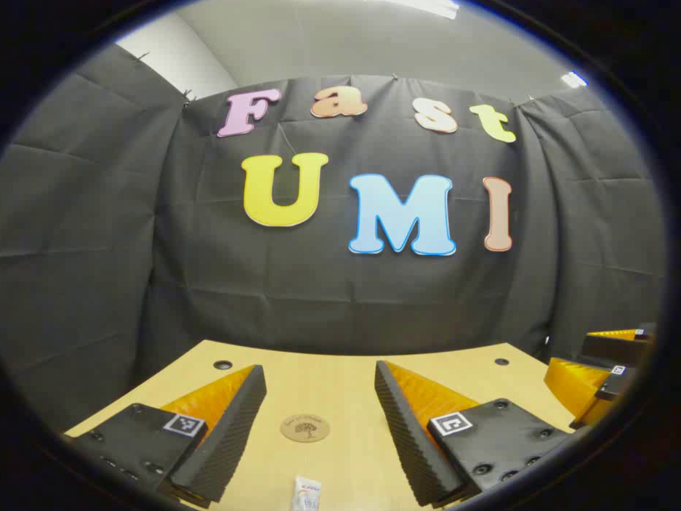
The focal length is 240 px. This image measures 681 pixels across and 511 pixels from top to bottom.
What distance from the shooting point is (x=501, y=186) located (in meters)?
0.823

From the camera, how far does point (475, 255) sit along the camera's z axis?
33.72 inches

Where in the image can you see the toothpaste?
[307, 494]

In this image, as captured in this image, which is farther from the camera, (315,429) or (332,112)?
(332,112)

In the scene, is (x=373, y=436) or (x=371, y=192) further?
(x=371, y=192)

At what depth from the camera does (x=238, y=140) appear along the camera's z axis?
92.8 cm

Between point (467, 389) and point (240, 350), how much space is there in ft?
2.426

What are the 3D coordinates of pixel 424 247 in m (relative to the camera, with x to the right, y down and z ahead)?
(0.328, -0.037, 0.871)

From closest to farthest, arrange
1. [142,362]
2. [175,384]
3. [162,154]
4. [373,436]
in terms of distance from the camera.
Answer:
[373,436] → [175,384] → [142,362] → [162,154]

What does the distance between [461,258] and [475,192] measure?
33.6 centimetres

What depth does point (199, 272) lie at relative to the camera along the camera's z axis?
0.855 meters

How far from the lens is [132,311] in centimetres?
71.2

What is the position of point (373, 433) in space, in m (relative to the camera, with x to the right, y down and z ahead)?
(0.078, 0.399, 0.330)

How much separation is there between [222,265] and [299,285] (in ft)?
1.102

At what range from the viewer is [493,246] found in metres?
0.823

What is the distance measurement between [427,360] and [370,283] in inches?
15.70

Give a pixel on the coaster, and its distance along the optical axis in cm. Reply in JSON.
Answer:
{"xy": [304, 427], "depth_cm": 34.2}

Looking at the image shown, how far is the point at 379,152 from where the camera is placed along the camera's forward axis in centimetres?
90.8

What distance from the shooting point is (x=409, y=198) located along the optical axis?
34.67 inches
